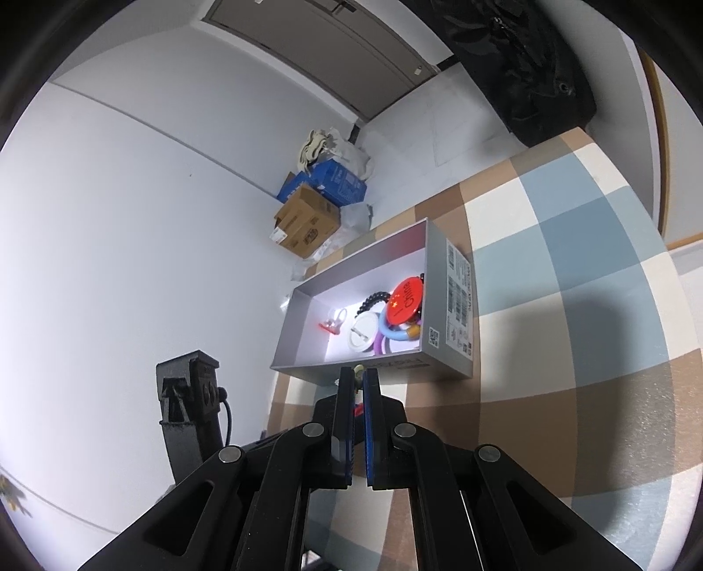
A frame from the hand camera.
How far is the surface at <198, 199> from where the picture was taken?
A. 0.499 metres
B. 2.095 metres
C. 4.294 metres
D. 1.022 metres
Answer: D.
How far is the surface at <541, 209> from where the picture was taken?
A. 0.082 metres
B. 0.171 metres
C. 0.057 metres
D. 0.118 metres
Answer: B.
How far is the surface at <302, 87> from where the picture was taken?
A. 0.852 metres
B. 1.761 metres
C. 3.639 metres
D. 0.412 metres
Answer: B.
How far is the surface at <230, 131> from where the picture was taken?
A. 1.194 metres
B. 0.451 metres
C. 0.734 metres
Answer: A.
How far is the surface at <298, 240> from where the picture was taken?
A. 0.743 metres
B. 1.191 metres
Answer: B.
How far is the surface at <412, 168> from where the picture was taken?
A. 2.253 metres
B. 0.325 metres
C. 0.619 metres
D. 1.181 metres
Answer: D.
